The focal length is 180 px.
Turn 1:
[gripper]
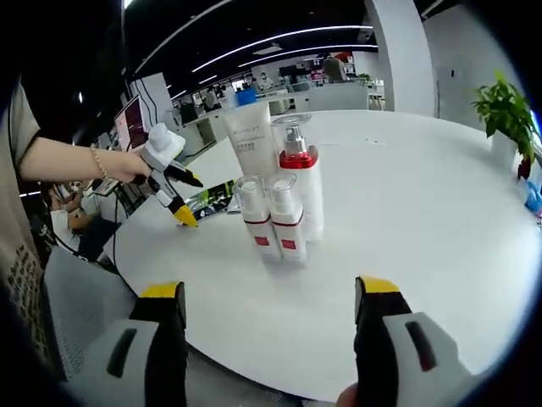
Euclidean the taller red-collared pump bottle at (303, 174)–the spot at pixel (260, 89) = 542 cm
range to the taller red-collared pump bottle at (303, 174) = 18 cm
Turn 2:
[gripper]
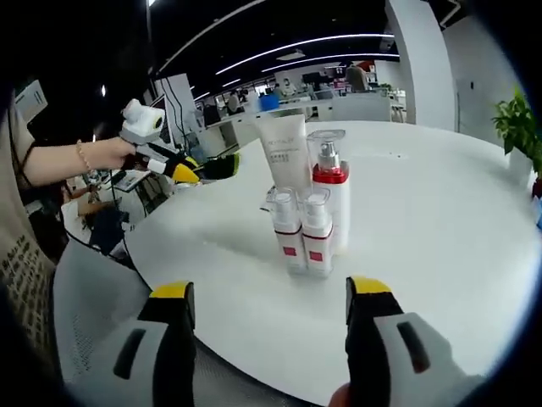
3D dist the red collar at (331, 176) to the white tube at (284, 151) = 6 cm
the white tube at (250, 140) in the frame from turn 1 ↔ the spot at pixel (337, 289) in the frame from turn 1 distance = 20 cm
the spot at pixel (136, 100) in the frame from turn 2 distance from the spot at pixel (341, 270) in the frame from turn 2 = 42 cm
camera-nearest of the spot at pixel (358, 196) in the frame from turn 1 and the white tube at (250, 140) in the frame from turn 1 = the white tube at (250, 140) in the frame from turn 1
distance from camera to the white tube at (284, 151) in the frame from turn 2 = 20 cm
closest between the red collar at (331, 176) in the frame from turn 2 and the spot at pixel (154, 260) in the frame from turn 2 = the red collar at (331, 176) in the frame from turn 2
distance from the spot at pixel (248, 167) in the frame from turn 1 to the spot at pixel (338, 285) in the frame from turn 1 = 18 cm
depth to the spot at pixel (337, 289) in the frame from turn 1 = 18 cm
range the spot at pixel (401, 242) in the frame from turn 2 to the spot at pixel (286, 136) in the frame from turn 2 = 23 cm
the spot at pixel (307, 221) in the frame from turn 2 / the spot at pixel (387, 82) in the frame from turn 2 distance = 547 cm
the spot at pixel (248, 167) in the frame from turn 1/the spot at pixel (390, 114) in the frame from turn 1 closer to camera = the spot at pixel (248, 167) in the frame from turn 1
